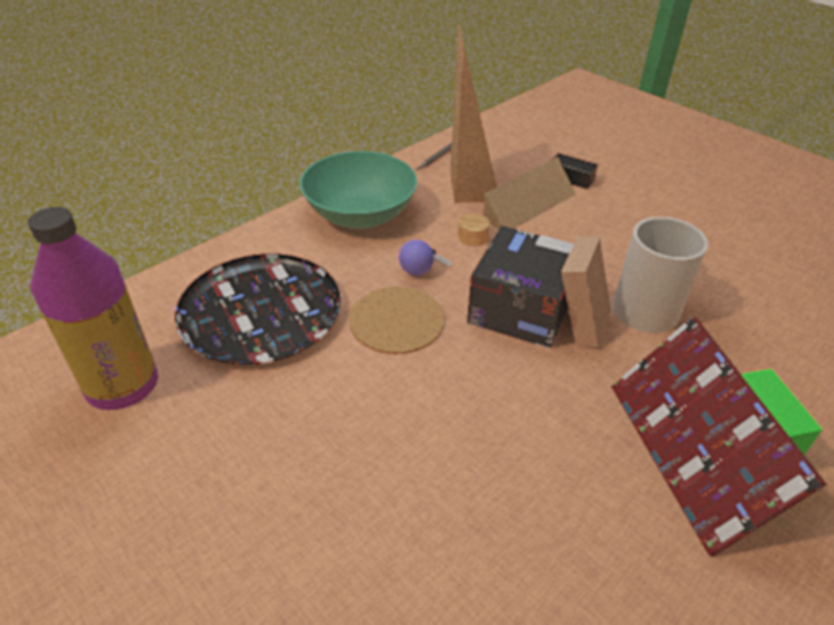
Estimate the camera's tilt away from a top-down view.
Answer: approx. 47 degrees
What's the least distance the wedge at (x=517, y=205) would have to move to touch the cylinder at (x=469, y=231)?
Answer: approx. 17 mm
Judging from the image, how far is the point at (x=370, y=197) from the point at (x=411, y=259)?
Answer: approx. 168 mm
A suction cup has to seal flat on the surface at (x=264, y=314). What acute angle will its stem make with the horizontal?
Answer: approx. 90 degrees
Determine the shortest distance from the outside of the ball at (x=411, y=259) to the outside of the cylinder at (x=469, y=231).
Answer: approx. 57 mm
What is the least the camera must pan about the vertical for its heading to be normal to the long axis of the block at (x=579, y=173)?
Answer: approx. 31 degrees
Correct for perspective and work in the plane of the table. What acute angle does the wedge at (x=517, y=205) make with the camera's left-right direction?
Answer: approx. 41 degrees
